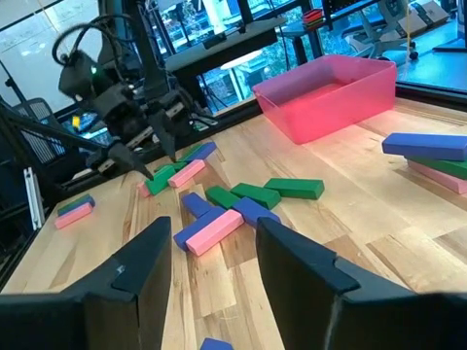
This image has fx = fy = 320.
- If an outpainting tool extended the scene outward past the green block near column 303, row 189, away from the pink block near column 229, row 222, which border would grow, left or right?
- Right
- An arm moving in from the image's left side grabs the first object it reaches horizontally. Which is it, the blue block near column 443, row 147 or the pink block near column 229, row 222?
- The pink block
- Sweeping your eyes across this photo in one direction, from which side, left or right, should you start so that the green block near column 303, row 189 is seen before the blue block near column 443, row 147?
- Left
